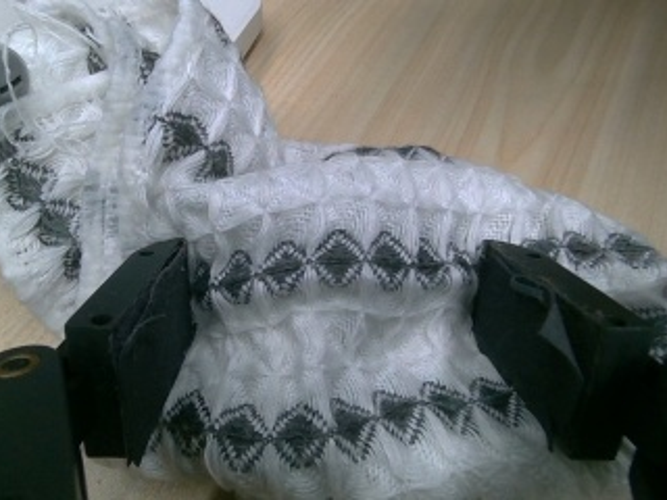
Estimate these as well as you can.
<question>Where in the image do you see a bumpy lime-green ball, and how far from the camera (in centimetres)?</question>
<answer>not in view</answer>
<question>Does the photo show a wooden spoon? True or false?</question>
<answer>false</answer>
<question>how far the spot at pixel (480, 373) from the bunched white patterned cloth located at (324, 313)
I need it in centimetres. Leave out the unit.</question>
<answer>3.0</answer>
